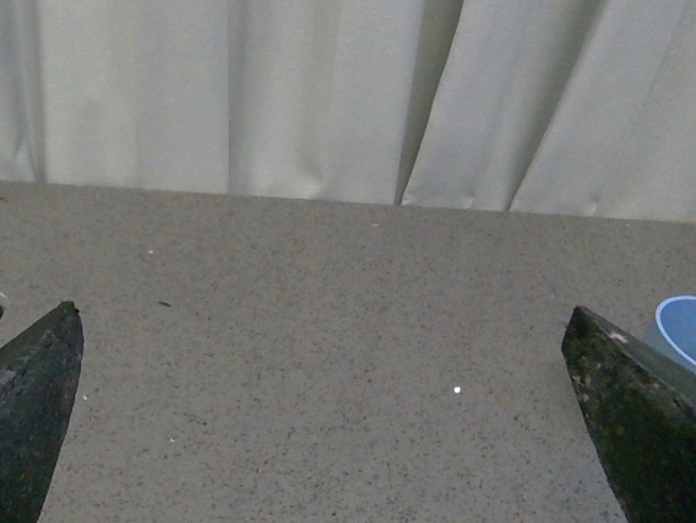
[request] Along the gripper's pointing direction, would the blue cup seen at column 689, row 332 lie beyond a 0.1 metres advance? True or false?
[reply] True
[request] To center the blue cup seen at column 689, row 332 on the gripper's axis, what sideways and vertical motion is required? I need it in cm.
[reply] 28 to the right and 19 down
